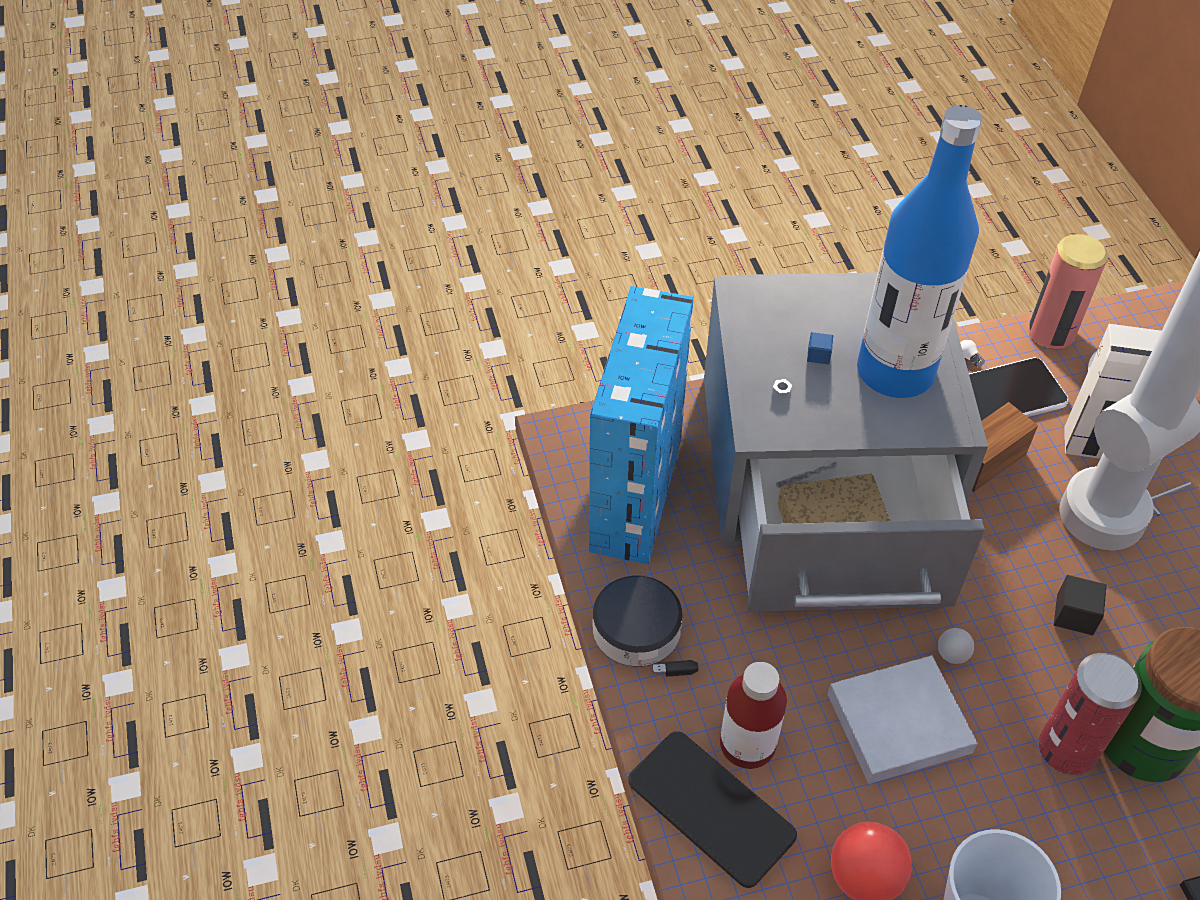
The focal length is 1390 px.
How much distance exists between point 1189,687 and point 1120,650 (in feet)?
0.61

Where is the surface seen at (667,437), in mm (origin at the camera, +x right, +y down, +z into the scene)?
(65, -12, 1324)

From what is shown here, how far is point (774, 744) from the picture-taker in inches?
48.51

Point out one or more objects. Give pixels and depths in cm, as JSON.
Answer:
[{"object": "can", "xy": [637, 621], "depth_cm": 130.4}, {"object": "cube", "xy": [820, 348], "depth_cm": 132.8}]

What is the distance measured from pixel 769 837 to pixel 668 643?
200 mm

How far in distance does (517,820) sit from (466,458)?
2.076ft

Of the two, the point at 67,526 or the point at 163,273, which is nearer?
the point at 67,526

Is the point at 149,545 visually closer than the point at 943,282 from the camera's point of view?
No

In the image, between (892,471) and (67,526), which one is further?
(67,526)

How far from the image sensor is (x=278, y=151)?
9.004 feet

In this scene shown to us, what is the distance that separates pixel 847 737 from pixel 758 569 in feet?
0.57

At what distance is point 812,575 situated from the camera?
50.83 inches

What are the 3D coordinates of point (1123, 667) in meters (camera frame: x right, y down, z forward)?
(0.441, 0.183, 1.166)

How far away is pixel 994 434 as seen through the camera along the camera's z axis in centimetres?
143.2

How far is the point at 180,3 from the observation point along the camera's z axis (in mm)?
3050

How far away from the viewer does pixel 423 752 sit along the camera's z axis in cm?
194.7

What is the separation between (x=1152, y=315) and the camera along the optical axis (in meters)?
1.61

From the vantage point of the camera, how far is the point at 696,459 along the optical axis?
4.821 feet
